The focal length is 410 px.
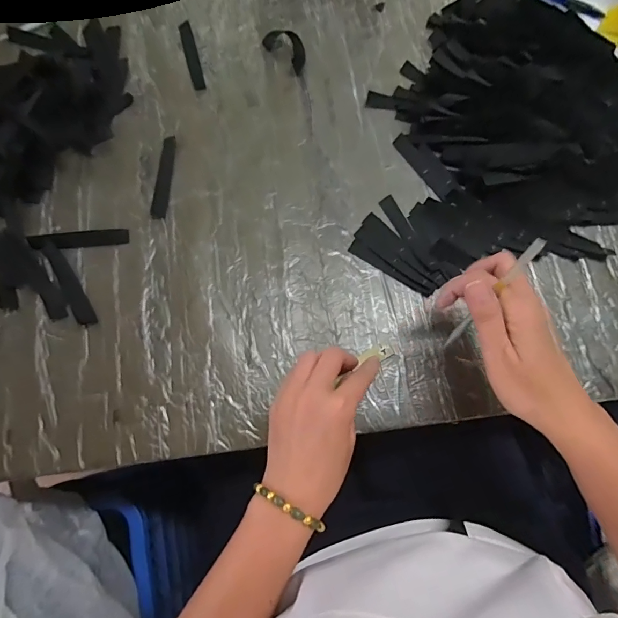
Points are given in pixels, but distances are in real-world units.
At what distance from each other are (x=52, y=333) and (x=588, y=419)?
437 mm

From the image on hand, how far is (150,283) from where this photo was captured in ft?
1.297

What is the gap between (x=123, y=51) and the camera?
0.457 meters

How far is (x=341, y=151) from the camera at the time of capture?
444 mm

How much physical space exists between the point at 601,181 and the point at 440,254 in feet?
0.617

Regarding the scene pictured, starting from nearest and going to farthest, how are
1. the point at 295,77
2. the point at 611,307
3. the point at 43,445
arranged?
the point at 43,445, the point at 611,307, the point at 295,77

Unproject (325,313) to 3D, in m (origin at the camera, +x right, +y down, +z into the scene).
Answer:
(0.016, 0.004, 0.395)

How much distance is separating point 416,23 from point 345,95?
132 millimetres

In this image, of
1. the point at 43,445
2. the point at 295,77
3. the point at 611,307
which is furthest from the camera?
the point at 295,77

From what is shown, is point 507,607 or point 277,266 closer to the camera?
point 507,607

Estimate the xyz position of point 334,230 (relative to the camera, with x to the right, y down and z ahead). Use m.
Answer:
(0.026, -0.079, 0.417)

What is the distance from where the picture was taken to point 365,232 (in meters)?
0.417

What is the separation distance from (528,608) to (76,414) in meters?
0.353

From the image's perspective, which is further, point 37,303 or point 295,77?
point 295,77

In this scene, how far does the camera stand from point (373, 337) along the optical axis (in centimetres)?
38.9

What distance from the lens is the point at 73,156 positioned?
42.0 centimetres

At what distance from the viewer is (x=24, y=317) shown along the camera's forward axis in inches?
14.99

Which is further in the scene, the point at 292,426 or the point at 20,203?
the point at 20,203

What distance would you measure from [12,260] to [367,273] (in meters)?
0.340

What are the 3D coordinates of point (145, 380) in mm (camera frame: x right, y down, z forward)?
(-146, 64, 371)

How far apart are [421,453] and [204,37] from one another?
530mm

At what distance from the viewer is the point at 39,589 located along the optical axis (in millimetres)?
359

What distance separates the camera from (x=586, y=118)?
0.419m
